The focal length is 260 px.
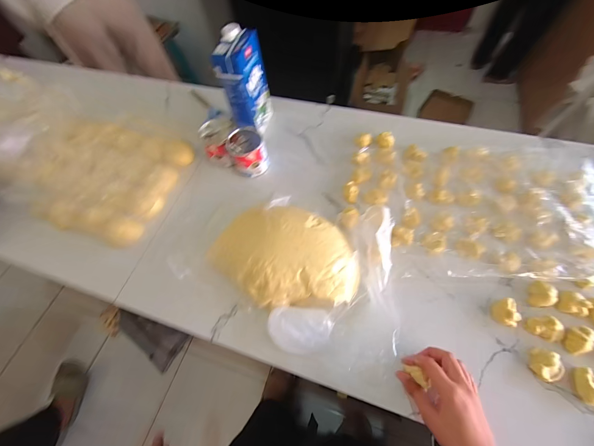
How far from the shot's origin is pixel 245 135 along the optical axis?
540 millimetres

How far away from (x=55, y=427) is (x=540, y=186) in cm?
175.5

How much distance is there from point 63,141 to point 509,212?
956mm

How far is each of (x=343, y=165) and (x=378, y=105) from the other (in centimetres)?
128.4

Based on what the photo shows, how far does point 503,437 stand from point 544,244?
12.44 inches

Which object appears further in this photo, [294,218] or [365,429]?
[365,429]

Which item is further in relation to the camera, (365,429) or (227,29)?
(365,429)

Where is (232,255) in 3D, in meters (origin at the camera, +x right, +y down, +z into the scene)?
(-0.112, 0.055, 0.455)

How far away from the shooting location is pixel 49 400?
1046mm

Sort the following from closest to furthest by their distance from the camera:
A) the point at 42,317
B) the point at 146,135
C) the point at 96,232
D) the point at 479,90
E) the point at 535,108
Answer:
the point at 96,232 < the point at 146,135 < the point at 42,317 < the point at 535,108 < the point at 479,90

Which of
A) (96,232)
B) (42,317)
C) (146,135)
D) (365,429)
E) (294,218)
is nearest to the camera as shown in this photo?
(294,218)

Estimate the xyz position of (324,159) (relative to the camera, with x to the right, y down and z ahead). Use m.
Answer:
(0.063, -0.146, 0.602)

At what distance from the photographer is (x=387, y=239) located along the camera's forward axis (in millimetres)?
470

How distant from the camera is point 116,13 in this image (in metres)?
1.063

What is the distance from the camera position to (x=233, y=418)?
3.628 feet

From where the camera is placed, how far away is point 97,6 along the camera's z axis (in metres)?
1.014

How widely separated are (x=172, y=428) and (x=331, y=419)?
25.41 inches

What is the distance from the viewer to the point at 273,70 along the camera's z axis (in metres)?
1.276

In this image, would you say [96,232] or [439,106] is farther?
[439,106]

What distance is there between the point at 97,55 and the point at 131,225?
1.049m

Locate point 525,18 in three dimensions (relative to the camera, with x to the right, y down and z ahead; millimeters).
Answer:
(1316, -1175, 1506)

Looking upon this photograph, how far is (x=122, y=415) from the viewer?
49.66 inches

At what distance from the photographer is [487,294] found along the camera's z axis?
0.437 meters
